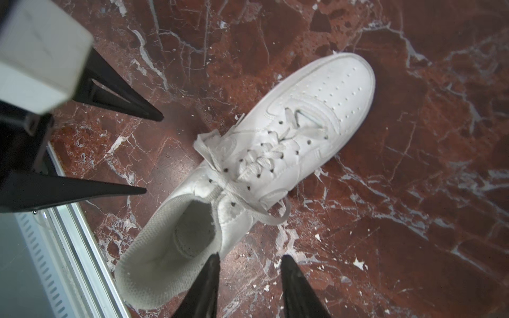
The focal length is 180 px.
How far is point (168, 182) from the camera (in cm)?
25.9
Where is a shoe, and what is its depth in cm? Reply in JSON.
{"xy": [301, 124], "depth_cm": 16.5}
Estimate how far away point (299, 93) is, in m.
0.18
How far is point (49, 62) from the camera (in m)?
0.06
